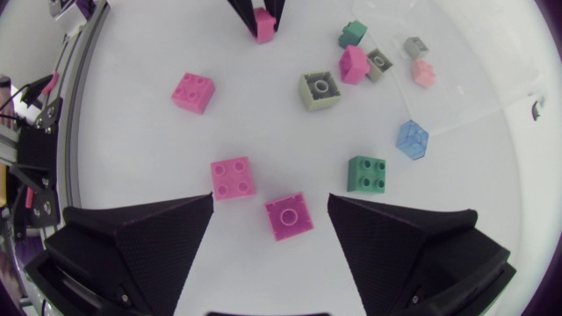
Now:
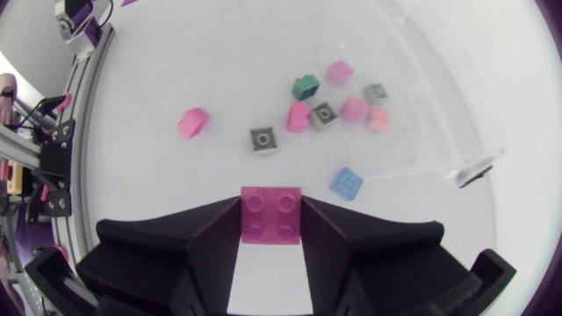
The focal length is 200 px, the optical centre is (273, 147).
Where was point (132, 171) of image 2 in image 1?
[139, 150]
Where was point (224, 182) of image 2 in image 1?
[274, 147]
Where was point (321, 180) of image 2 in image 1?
[387, 137]
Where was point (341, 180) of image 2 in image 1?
[409, 134]
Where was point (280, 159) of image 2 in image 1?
[340, 113]
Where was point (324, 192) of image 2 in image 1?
[392, 151]
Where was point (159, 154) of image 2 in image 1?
[176, 122]
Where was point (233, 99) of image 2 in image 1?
[268, 49]
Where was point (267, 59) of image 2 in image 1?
[298, 10]
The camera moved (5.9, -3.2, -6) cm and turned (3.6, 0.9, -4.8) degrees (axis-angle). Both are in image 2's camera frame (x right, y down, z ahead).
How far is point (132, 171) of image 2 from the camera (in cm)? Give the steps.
Match in image 1: (139, 150)
Lens distortion: too large to triangulate
Depth ≈ 23.2 cm
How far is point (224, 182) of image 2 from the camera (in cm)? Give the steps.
Match in image 1: (274, 147)
Lens distortion: small
With the camera's turn undone = (274, 147) rotated by (-3.6, -0.9, 4.8) degrees = (270, 160)
Parallax in x = 270 - 224 = 46 px
Pixels from centre = 270 - 273 = -3 px
Depth = (focal length * move right - pixels from centre * move ahead) / parallax = (200 * 5.9 - (-3) * (-6)) / 46 = (1180 - 18) / 46 = 1162 / 46 = 25.3 cm
